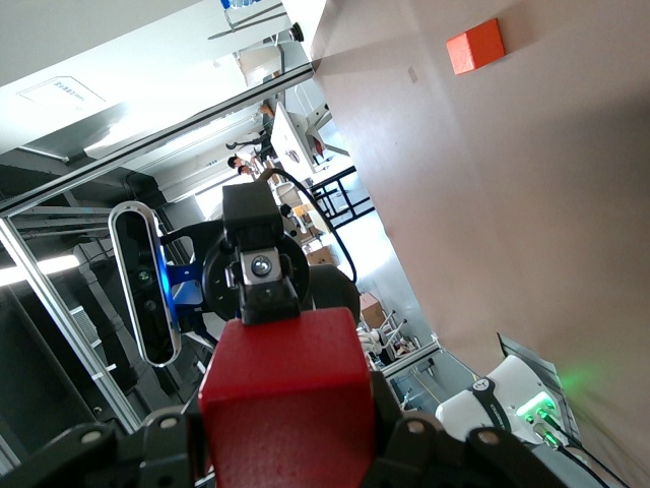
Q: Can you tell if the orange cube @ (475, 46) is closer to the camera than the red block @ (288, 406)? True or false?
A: false
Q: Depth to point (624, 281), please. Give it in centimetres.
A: 50.4 centimetres
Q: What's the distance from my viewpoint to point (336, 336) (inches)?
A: 5.4 inches
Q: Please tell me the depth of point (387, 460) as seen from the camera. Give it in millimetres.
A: 95 millimetres
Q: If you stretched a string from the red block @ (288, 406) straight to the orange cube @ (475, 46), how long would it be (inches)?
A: 21.1 inches
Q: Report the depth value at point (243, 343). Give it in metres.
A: 0.137 metres
